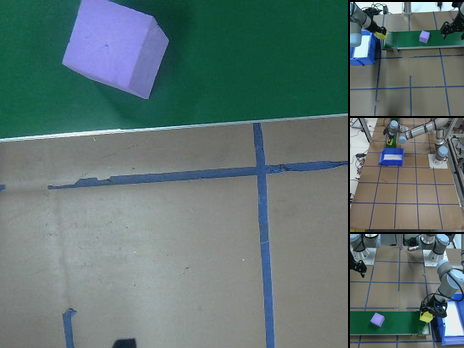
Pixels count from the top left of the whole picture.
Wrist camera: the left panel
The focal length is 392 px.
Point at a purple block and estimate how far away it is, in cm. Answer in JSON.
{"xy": [114, 58], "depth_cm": 31.9}
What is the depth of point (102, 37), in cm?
31.7
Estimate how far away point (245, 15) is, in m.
0.36
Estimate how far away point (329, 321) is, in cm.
47.1
